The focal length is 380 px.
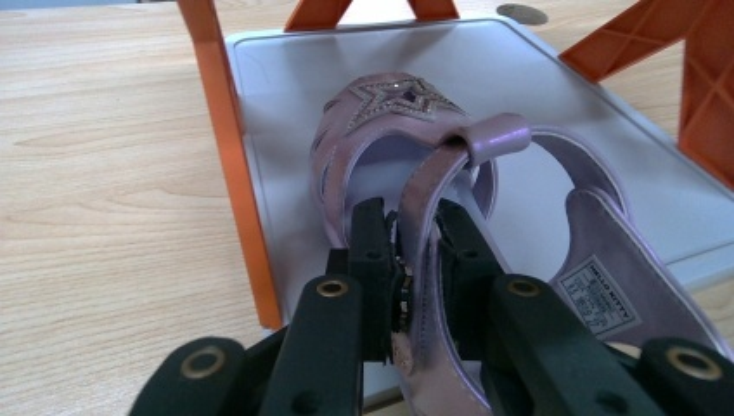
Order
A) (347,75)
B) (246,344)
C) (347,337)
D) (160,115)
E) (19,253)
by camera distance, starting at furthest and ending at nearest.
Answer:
1. (347,75)
2. (160,115)
3. (19,253)
4. (246,344)
5. (347,337)

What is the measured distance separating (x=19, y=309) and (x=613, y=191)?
20.2 centimetres

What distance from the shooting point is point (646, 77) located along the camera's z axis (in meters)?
0.288

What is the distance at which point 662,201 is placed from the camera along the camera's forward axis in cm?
18.4

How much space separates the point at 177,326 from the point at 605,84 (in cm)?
31.4

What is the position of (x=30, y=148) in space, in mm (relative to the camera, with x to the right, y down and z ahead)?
(-174, -31, 193)

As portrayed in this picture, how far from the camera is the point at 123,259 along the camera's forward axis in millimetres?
154

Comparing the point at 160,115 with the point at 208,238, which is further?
the point at 160,115

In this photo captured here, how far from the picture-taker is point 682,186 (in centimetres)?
19.1

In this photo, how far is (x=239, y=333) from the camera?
0.137 m

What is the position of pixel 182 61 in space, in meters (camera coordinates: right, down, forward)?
(-0.127, -0.101, 0.258)

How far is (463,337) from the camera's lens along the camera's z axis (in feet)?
0.258

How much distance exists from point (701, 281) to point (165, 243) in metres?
0.229

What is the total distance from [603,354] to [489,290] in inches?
0.98

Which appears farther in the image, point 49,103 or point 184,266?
point 49,103

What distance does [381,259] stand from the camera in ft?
0.249

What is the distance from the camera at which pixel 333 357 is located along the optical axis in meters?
0.054

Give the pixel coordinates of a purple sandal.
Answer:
(407,137)
